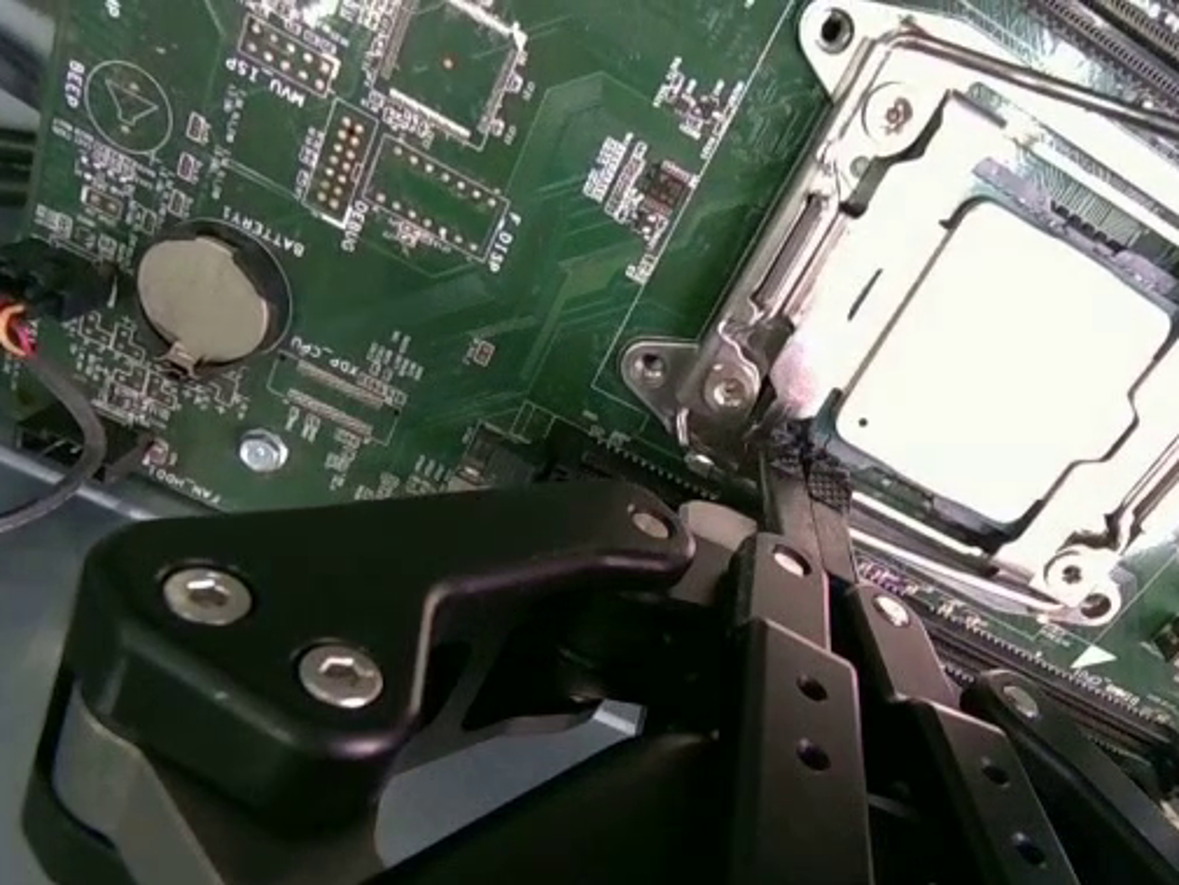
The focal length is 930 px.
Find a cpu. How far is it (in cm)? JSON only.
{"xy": [1016, 344], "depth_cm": 14.2}
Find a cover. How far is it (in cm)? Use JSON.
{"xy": [911, 215], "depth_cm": 13.3}
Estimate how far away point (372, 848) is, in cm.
7.1
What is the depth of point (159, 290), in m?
0.141
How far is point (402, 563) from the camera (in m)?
0.085
